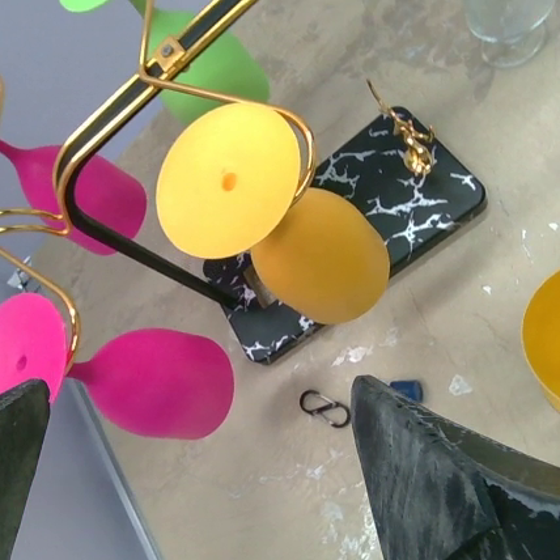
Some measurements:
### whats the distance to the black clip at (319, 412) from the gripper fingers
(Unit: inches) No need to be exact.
14 in.

